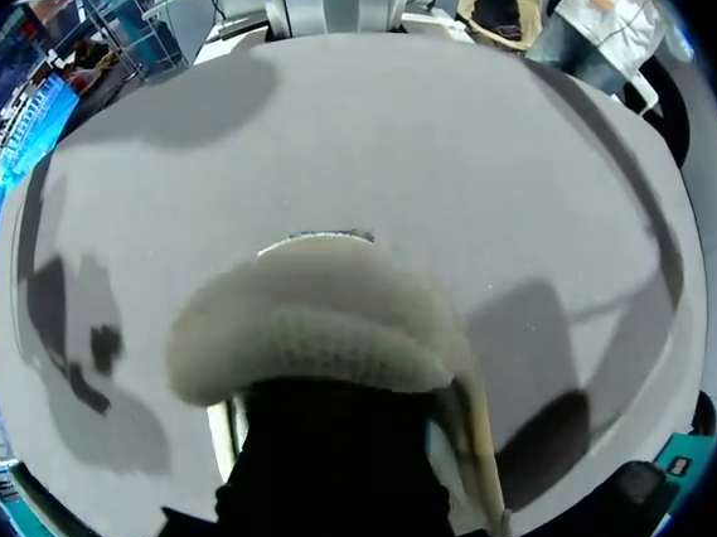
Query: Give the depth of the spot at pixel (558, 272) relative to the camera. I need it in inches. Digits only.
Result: 6.0
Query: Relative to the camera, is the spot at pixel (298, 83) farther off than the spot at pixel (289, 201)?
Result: Yes.
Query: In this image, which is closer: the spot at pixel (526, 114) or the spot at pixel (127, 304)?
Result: spot at pixel (127, 304)
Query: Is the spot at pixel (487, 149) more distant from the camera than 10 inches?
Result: No.
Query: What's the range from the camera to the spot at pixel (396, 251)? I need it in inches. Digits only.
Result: 6.0
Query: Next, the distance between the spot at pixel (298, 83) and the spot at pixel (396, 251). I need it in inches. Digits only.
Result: 6.4
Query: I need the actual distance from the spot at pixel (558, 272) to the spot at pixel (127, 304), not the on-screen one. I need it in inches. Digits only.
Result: 12.3
